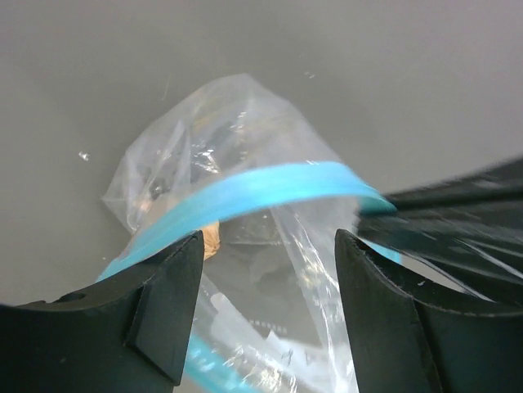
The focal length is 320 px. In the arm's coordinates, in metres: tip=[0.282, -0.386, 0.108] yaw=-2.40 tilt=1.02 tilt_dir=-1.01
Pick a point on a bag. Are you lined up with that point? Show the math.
Bag: at (233, 165)
Spot straight below the gripper: (234, 238)
Gap right in the image ≈ -0.002 m
Gap up in the image ≈ 0.054 m
Image right, in the arm's axes = (cos(yaw), sin(yaw)) = (cos(-2.40), sin(-2.40)) = (-0.737, -0.675)
Image up, in the arm's axes = (-sin(yaw), cos(yaw)) = (0.675, -0.737)
Move = gap right × image right + gap up × image up = -0.002 × (-0.737, -0.675) + 0.054 × (0.675, -0.737) = (0.038, -0.038) m
Target = tip + move = (0.282, -0.386) + (0.038, -0.038) = (0.320, -0.424) m
Distance to move = √(0.038² + (-0.038)²) = 0.054 m
Lined up (within 0.02 m)? 0.054 ≥ 0.02, so no
